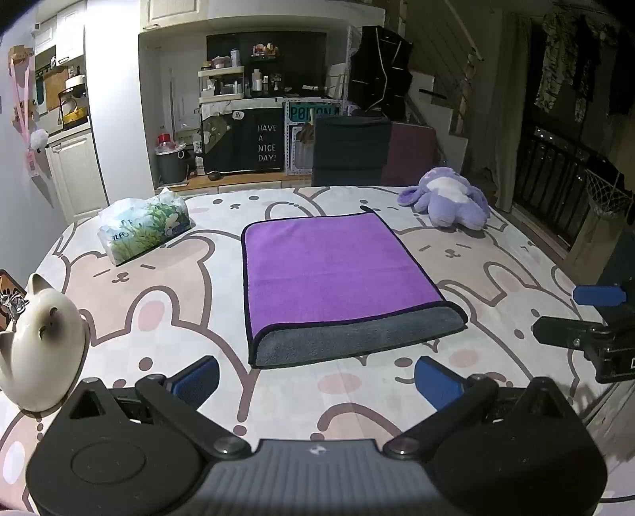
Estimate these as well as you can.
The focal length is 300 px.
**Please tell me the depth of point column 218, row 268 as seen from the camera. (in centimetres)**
It's about 46.2 centimetres away.

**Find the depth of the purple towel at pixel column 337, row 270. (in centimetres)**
Close to 46.6 centimetres.

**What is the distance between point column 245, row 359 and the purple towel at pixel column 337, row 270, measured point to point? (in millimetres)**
Just about 208 millimetres.

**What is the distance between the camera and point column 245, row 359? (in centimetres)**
33.6 centimetres from the camera.

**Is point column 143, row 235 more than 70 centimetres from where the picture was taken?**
No

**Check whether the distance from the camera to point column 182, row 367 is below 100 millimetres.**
No

